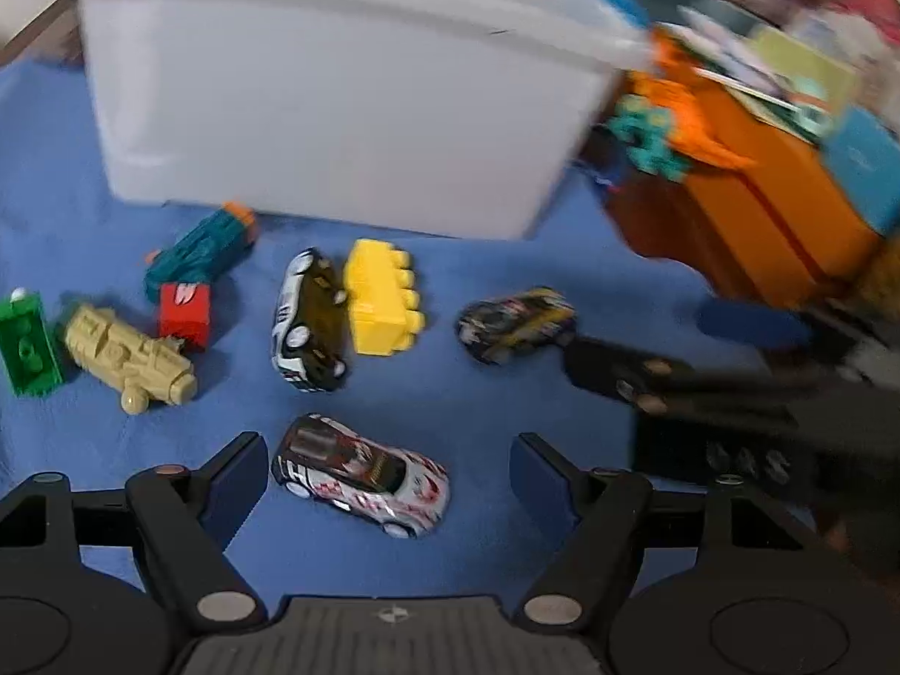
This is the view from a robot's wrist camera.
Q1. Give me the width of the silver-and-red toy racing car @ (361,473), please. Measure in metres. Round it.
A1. Best guess: 0.03 m.

